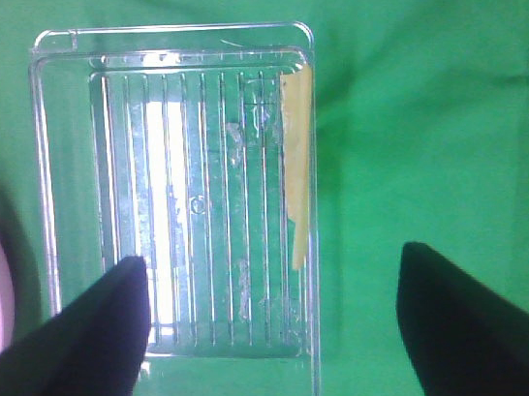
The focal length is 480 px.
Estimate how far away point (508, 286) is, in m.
0.279
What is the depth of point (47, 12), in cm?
27.3
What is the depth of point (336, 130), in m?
0.271
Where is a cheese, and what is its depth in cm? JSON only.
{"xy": [295, 167], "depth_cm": 26.7}
